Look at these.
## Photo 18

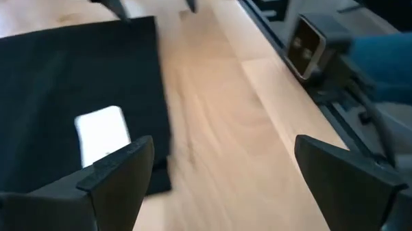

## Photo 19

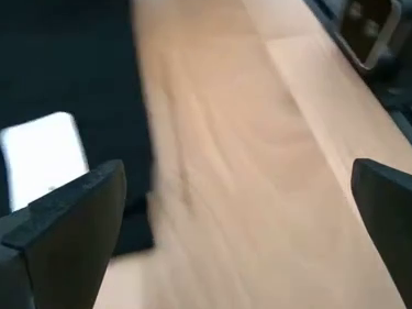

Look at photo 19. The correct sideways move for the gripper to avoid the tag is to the right.
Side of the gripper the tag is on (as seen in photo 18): left
